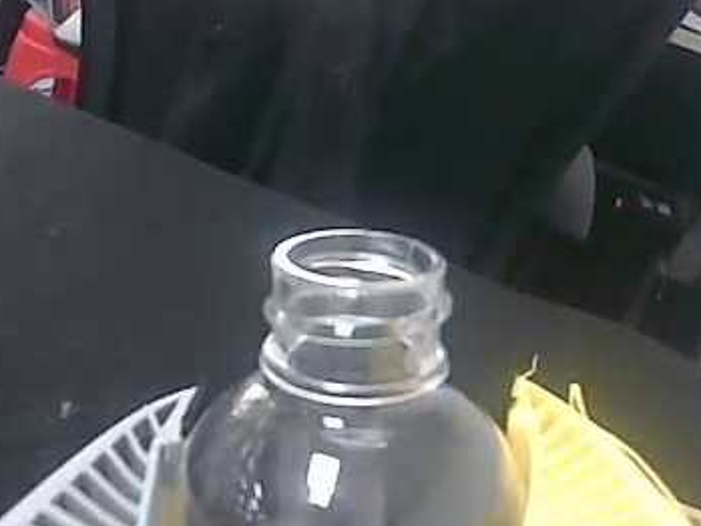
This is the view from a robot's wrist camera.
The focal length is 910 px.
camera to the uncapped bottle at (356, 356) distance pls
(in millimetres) About 102 millimetres from the camera.
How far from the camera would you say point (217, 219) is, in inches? Its depth is about 17.8 inches.
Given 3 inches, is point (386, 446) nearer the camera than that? No.
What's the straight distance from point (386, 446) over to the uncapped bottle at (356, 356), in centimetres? About 1.0 centimetres, straight-line.
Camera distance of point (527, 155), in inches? The depth is 27.9 inches.
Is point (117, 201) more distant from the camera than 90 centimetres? No.
